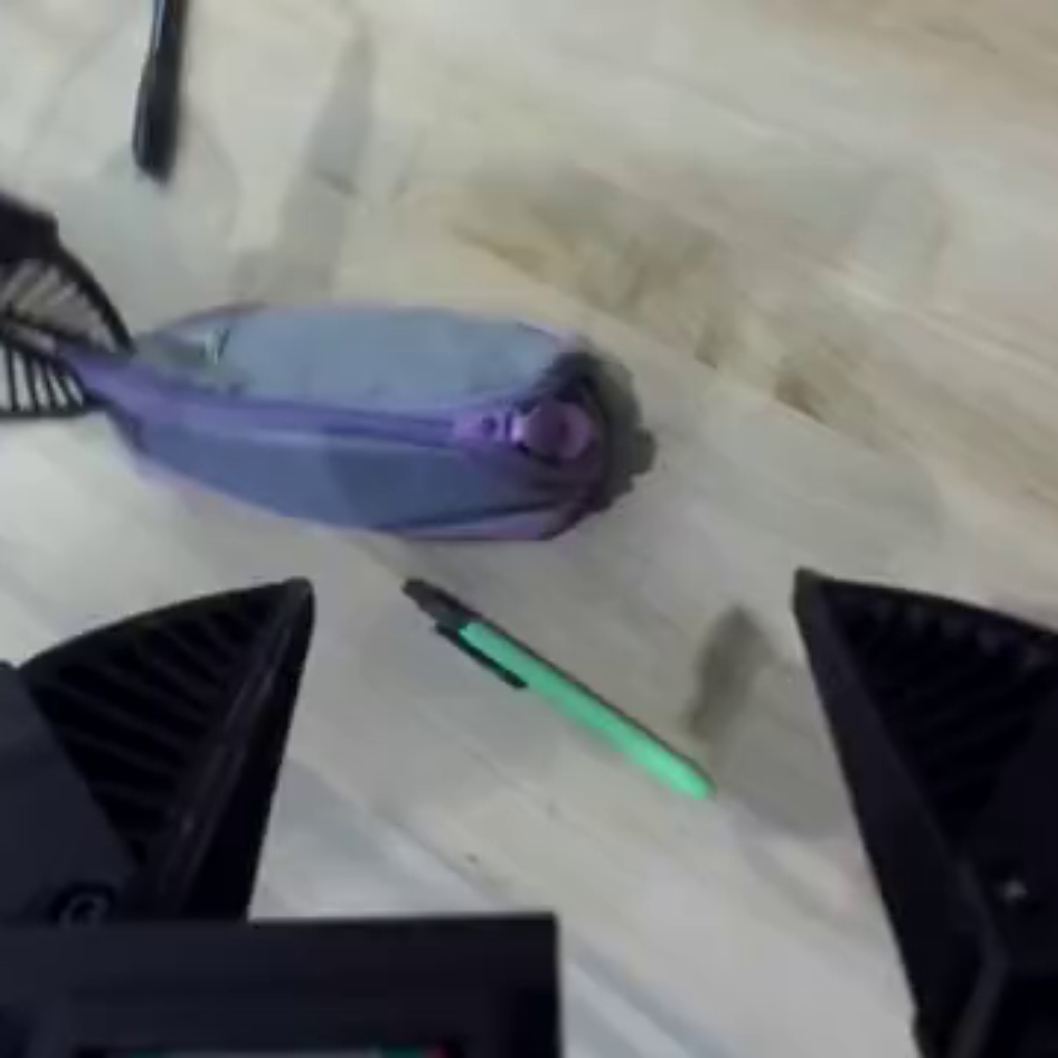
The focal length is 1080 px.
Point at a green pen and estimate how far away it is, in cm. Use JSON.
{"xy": [512, 662], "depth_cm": 42.4}
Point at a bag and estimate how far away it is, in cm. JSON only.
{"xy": [401, 421], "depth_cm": 35.4}
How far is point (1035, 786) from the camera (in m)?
0.120
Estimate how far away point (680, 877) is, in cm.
40.3
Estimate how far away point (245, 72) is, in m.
0.500
